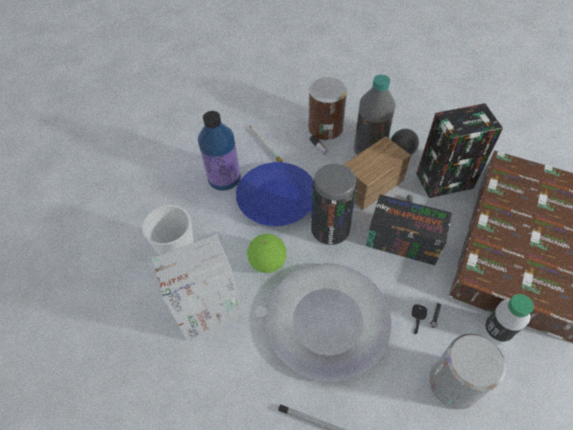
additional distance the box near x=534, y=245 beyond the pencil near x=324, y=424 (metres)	0.109
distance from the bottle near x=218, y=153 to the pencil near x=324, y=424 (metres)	0.471
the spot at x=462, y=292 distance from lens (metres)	0.732
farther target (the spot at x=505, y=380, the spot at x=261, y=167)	spot at x=261, y=167
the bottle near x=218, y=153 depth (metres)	0.816
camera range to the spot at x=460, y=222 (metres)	0.845
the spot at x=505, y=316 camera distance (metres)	0.655
